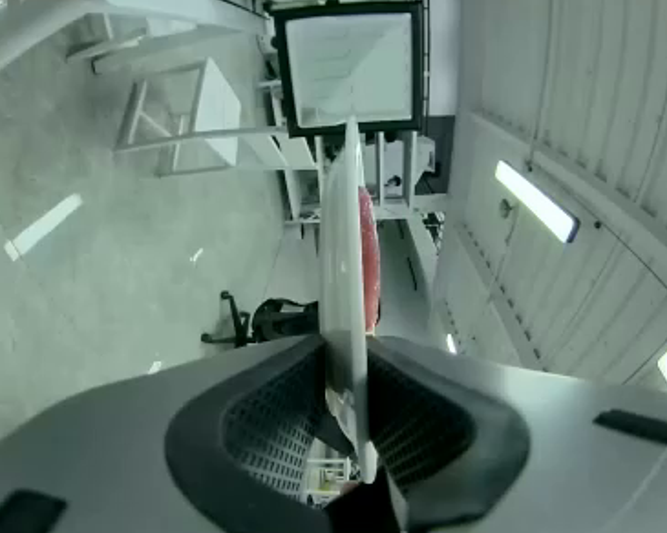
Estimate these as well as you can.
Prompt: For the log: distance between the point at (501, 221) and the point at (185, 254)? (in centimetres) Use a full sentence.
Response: Taking depth into account, the point at (501, 221) and the point at (185, 254) are 375 centimetres apart.

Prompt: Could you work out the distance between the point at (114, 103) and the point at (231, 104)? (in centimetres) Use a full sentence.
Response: The distance from the point at (114, 103) to the point at (231, 104) is 52 centimetres.

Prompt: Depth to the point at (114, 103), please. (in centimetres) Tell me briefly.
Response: The point at (114, 103) is at a depth of 85 centimetres.

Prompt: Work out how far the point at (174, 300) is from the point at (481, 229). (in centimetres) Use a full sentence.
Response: A straight line from the point at (174, 300) to the point at (481, 229) would be 429 centimetres long.

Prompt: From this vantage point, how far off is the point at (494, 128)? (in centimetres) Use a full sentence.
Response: Judging by eye, the point at (494, 128) is 295 centimetres from the camera.

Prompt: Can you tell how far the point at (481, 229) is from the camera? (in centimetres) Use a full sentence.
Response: Measured from the camera, the point at (481, 229) is 414 centimetres away.

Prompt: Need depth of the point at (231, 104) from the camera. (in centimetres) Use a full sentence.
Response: Seen from the camera, the point at (231, 104) lies at a depth of 106 centimetres.

